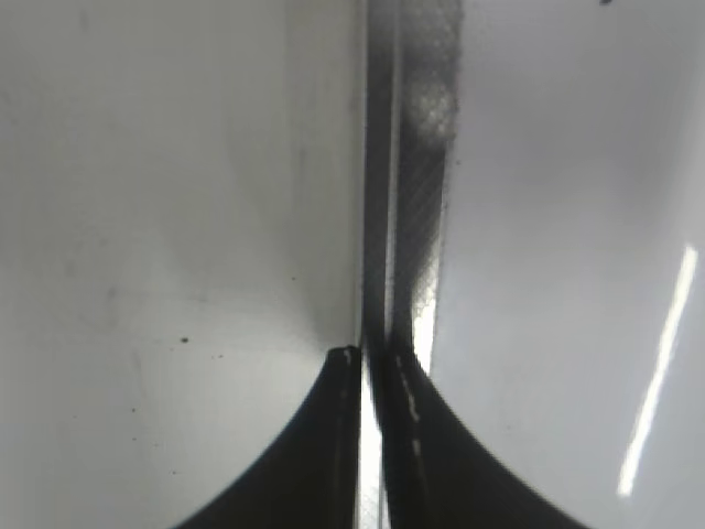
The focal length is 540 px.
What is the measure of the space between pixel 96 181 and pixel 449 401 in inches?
3.65

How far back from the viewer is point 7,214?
109mm

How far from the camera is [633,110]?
104 mm

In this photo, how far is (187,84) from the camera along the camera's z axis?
0.332 ft

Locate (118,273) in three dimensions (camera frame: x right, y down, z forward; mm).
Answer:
(-50, 6, 116)

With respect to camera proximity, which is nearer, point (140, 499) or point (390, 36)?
point (390, 36)

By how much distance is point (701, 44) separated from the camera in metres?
0.10

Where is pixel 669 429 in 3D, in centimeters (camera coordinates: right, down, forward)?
(7.9, 4.6, 13.7)

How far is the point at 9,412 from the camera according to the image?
0.13 m

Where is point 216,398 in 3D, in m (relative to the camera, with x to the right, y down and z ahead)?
(-0.033, 0.036, 0.130)

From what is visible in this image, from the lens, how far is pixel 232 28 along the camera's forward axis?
97 mm

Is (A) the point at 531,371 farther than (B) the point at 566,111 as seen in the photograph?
Yes

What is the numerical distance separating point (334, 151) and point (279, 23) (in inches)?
0.98

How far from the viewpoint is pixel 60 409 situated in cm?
12.9

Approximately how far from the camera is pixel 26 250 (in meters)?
0.11

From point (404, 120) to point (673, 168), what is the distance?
2.14 inches

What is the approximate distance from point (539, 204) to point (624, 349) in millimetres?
44

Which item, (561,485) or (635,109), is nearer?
(635,109)

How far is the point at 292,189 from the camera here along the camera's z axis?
0.11 meters

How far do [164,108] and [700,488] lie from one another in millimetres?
163
